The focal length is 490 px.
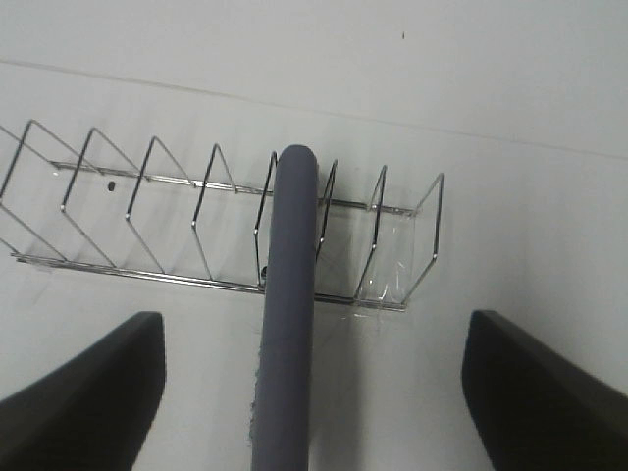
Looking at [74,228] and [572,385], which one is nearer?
[572,385]

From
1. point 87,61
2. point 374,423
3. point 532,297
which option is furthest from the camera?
point 87,61

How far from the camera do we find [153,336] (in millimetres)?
110

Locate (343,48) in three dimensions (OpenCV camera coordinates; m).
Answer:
(0.027, -0.155, 0.450)

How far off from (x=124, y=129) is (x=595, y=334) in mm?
404

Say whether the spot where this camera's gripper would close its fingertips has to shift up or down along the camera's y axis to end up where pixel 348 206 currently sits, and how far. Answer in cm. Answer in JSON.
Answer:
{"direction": "up", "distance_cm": 4.1}

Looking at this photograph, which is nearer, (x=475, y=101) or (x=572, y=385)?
(x=572, y=385)

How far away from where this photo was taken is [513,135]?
42.5 centimetres

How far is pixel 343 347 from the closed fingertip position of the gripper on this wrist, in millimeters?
249

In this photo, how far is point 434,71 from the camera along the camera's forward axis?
0.446m

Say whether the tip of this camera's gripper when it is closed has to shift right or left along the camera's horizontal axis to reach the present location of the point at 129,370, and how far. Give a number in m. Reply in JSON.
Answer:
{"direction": "left", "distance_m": 0.037}

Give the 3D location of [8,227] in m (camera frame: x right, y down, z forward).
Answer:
(-0.233, 0.007, 0.377)

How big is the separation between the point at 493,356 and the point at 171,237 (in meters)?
0.316

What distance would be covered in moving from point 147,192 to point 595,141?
1.240 ft

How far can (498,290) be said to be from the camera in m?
0.378

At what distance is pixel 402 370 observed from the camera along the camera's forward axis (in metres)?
0.356

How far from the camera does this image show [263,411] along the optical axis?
24.2 centimetres

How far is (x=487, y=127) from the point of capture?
427 mm

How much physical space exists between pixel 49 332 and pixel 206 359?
0.373 feet

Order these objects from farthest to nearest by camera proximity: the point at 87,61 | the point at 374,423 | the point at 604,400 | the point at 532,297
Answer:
the point at 87,61
the point at 532,297
the point at 374,423
the point at 604,400

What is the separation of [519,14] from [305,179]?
0.312 metres

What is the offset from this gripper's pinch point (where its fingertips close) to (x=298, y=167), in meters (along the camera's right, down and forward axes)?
(-0.010, -0.063, 0.183)

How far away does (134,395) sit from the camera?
101 mm

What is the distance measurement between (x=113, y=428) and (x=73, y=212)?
0.333 meters

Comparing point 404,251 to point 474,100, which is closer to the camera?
point 404,251

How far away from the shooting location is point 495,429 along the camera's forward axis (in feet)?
0.344

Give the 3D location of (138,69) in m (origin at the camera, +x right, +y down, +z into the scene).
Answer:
(-0.153, -0.130, 0.432)
